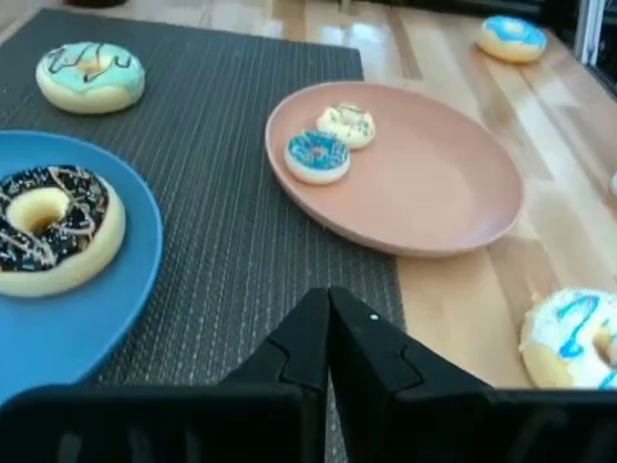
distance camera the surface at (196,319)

207 mm

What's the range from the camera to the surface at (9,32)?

380 mm

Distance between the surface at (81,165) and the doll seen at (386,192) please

Can't see any doll

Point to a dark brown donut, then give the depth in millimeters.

(40,230), 196 mm

